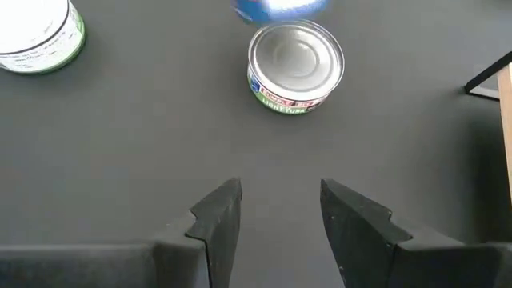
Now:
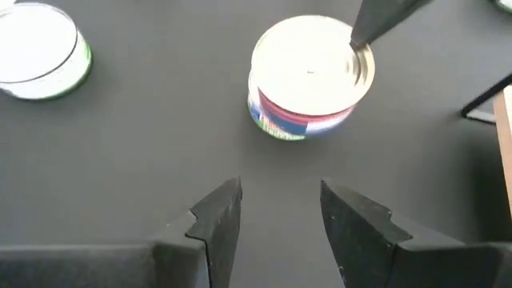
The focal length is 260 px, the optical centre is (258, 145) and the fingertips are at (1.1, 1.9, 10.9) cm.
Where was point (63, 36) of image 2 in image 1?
[53, 6]
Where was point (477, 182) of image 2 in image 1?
[477, 161]
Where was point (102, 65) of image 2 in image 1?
[96, 37]
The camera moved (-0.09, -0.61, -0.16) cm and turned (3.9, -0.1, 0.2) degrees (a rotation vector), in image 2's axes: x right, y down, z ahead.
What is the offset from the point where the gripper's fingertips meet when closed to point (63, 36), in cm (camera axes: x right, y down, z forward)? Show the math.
Same point in image 1: (53, 6)
Lens distortion: small
Corrected for the turn = (53, 6) rotated by (-3.9, 0.1, -0.2) degrees = (60, 29)
Shift in y = 29 - 36 = -7 px, too small to triangulate
Estimated depth ≈ 22.7 cm
Right of the camera ≈ -17.3 cm
Down from the camera ≈ -9.7 cm
From the fingertips = (right, down, depth) - fingertips = (-17.3, -9.7, 22.7) - (1.1, 1.9, 10.9) = (-18.4, -11.6, 11.8) cm
Is that point where the fingertips would close? no
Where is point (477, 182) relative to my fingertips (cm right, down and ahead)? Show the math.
Same point in image 1: (477, 161)
Lens distortion: small
Corrected for the turn = (477, 161) rotated by (-3.9, 0.1, -0.2) degrees = (479, 178)
Shift in y = 178 - 182 = -4 px, too small to triangulate
Estimated depth ≈ 24.8 cm
Right of the camera ≈ 21.1 cm
Down from the camera ≈ 3.5 cm
From the fingertips = (right, down, depth) - fingertips = (21.1, 3.5, 24.8) - (1.1, 1.9, 10.9) = (20.0, 1.6, 13.9) cm
Is that point where the fingertips would close? no
